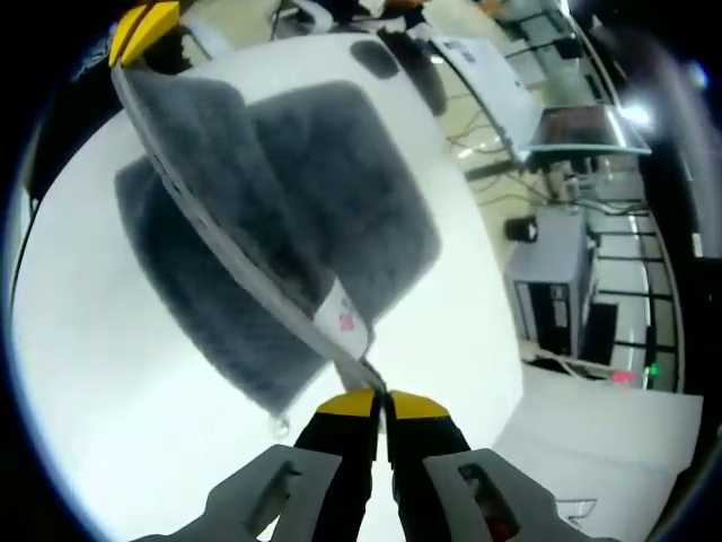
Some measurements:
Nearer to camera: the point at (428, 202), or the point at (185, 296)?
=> the point at (185, 296)
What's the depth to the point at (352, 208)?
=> 28.8 cm
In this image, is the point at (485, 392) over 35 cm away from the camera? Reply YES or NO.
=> YES
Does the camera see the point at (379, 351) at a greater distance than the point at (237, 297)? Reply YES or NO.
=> YES
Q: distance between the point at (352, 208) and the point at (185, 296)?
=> 22.0 cm
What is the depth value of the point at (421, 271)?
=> 36.9 cm
